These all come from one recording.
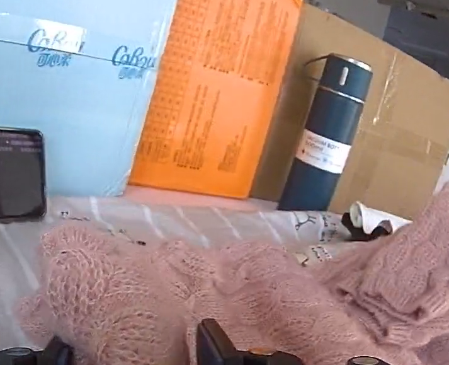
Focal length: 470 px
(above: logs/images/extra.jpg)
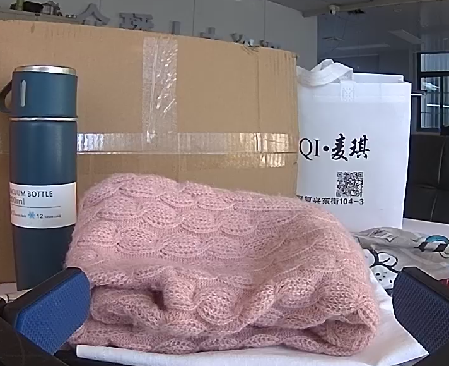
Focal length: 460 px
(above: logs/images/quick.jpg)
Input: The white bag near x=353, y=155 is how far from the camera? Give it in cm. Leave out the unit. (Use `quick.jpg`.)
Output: 74.9
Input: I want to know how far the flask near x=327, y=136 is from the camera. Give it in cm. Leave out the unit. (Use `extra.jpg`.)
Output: 59.4
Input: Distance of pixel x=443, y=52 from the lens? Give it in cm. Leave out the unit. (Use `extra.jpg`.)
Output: 601.8
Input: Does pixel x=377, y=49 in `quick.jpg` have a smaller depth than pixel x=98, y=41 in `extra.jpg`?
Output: no
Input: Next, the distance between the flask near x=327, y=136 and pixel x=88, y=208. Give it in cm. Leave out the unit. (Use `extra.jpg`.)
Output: 32.6
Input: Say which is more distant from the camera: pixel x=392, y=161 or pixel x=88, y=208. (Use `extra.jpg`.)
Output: pixel x=392, y=161
